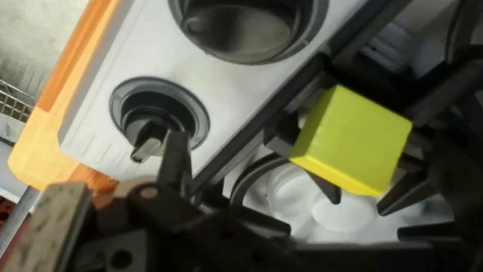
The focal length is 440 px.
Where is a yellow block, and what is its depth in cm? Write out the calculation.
Pixel: (352, 139)
Endpoints: (306, 119), (396, 164)
Apparent size = √((396 − 306)² + (164 − 119)²) = 101 px
Real size ≈ 3.5 cm
Distance = focal length × real size / apparent size = 440 × 3.5 / 101 = 15.2 cm
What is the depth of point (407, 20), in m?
0.15
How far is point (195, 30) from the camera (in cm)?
14.9
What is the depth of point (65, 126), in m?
0.24
